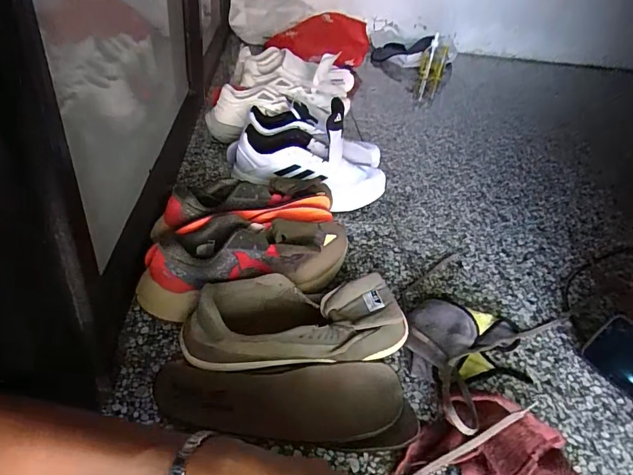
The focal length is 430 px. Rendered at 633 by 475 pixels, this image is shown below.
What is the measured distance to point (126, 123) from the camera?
3.042 ft

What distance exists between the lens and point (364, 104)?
1.419 m

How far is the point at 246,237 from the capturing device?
1.840 feet

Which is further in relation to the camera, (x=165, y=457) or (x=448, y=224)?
(x=448, y=224)

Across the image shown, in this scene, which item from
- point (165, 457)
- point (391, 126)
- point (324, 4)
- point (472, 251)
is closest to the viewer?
point (165, 457)

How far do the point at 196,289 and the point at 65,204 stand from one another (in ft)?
0.740

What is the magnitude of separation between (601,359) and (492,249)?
0.258 metres

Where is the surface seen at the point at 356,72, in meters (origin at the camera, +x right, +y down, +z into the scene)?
(0.157, -0.653, 1.707)

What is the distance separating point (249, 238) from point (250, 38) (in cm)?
140.5

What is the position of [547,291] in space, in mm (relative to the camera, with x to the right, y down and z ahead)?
(379, 90, 725)

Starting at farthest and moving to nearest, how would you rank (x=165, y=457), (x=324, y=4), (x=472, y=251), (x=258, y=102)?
1. (x=324, y=4)
2. (x=258, y=102)
3. (x=472, y=251)
4. (x=165, y=457)

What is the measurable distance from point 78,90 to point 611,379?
1.038 meters

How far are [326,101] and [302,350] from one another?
0.760 m

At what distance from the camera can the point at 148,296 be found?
1.743 ft

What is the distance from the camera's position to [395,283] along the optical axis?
68.8 centimetres

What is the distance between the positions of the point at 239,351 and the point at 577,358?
1.529ft

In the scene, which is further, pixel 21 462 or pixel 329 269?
pixel 329 269

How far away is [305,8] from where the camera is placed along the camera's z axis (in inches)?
65.15

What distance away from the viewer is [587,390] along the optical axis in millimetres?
572

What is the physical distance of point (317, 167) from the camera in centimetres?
80.3

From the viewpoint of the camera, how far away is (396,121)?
1.248 m

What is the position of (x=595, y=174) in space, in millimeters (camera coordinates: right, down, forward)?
(719, -163, 1142)

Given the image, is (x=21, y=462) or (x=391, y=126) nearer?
(x=21, y=462)
